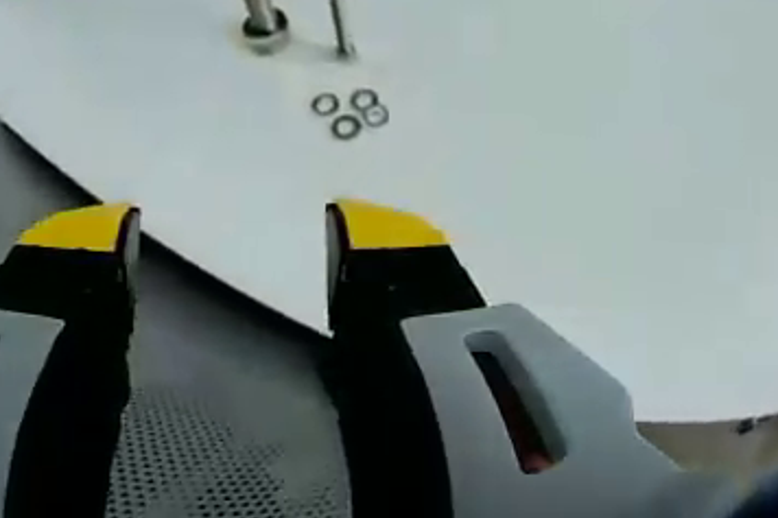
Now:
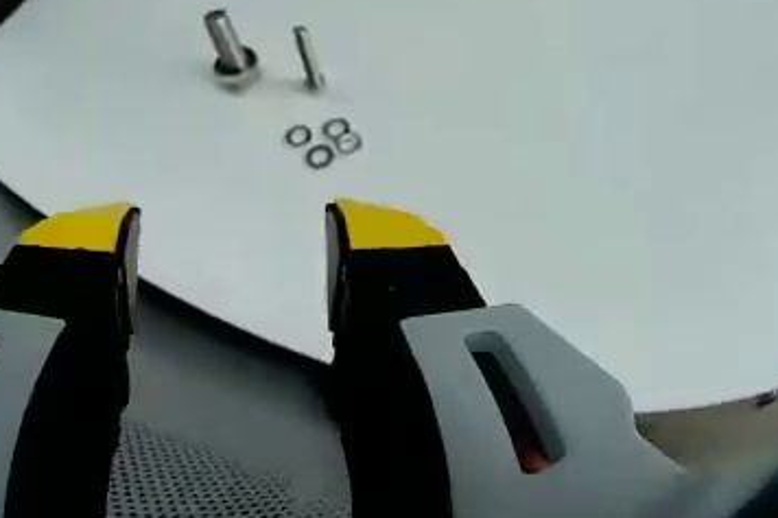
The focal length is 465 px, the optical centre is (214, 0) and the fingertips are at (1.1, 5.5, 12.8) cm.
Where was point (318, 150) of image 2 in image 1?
[345, 120]
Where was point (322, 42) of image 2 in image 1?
[354, 11]
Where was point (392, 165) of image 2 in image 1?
[416, 140]
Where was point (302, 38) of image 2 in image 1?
[337, 3]
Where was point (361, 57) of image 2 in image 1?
[392, 29]
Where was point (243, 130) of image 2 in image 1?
[267, 95]
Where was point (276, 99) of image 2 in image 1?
[305, 65]
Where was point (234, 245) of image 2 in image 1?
[249, 212]
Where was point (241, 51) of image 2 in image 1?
[272, 12]
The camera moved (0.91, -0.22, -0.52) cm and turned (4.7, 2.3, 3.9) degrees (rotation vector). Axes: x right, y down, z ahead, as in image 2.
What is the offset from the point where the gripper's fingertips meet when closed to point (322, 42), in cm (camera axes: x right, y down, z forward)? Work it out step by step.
Same point in image 1: (354, 11)
Lens distortion: too large to triangulate
Depth ≈ 37.2 cm
Right of the camera ≈ 8.8 cm
Down from the camera ≈ 3.4 cm
From the fingertips = (right, down, depth) - fingertips = (8.8, 3.4, 37.2) - (1.1, 5.5, 12.8) = (7.7, -2.1, 24.4) cm
Between the fingers? no
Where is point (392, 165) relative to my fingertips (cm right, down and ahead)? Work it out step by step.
Same point in image 1: (416, 140)
Lens distortion: too large to triangulate
Depth ≈ 26.4 cm
Right of the camera ≈ 11.2 cm
Down from the camera ≈ 10.3 cm
From the fingertips = (right, down, depth) - fingertips = (11.2, 10.3, 26.4) - (1.1, 5.5, 12.8) = (10.1, 4.8, 13.6) cm
Between the fingers? no
